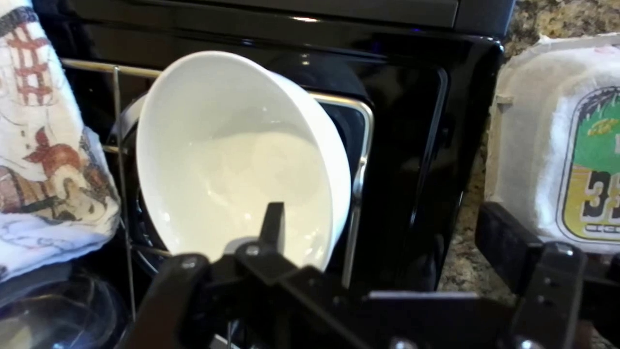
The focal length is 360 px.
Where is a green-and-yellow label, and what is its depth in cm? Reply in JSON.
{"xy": [588, 212], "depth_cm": 16.3}
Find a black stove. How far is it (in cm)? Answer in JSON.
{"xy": [399, 56], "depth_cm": 20.5}
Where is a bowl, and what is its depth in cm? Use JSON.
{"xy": [240, 149], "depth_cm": 22.5}
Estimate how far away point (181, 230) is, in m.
0.220
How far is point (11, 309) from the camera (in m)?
0.212
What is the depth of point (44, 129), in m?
0.256
